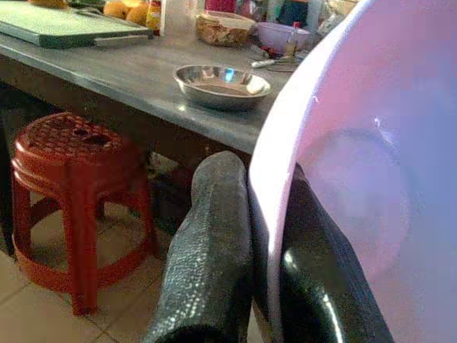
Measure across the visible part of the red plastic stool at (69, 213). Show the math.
Physical size ≈ 34.1 cm
Edges: (14, 222), (149, 201)
Size in the image = √((149 − 14)² + (222 − 201)²) = 137 px
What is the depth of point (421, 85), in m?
0.125
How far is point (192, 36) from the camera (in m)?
0.740
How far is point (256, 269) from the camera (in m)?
0.063
